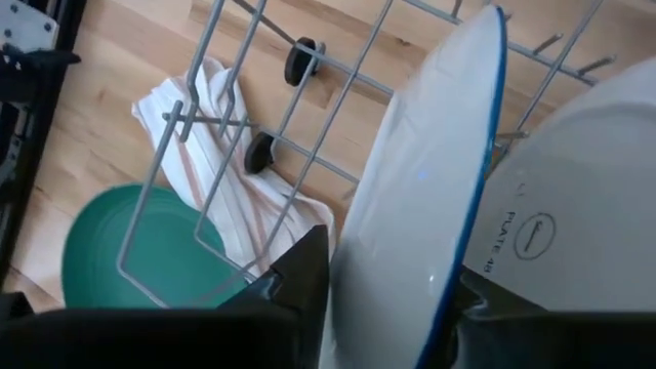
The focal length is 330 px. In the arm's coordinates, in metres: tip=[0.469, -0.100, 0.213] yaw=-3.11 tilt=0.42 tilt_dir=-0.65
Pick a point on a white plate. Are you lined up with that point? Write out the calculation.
White plate: at (397, 260)
Where the gripper would land: (413, 183)
Gap right in the picture: about 0.016 m (measured parallel to the ground, though from here the point appears left of the landing spot)
Gap up in the picture: about 0.004 m
Picture right, in the arm's axes = (cos(yaw), sin(yaw)) = (cos(-3.11), sin(-3.11)) = (-1.000, -0.032)
Picture up, in the arm's axes = (-sin(yaw), cos(yaw)) = (0.032, -1.000)
Move = gap right * picture right + gap up * picture up = 0.016 * (-1.000, -0.032) + 0.004 * (0.032, -1.000) = (-0.016, -0.005) m
Target = tip + move = (0.469, -0.100) + (-0.016, -0.005) = (0.453, -0.105) m
Length of the move = sqrt((-0.016)^2 + (-0.005)^2) = 0.017 m
Lined up (within 0.02 m)? 0.017 < 0.02, so yes
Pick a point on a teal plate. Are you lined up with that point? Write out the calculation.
Teal plate: at (176, 268)
Where the gripper would land: (413, 183)
Gap right in the picture: about -0.264 m
Gap up in the picture: about -0.107 m
Picture right, in the arm's axes = (cos(yaw), sin(yaw)) = (cos(-3.11), sin(-3.11)) = (-1.000, -0.032)
Picture up, in the arm's axes = (-sin(yaw), cos(yaw)) = (0.032, -1.000)
Move = gap right * picture right + gap up * picture up = -0.264 * (-1.000, -0.032) + (-0.107) * (0.032, -1.000) = (0.261, 0.115) m
Target = tip + move = (0.469, -0.100) + (0.261, 0.115) = (0.730, 0.015) m
Length of the move = sqrt(0.261^2 + 0.115^2) = 0.285 m
Lined up (within 0.02 m)? 0.285 >= 0.02, so no
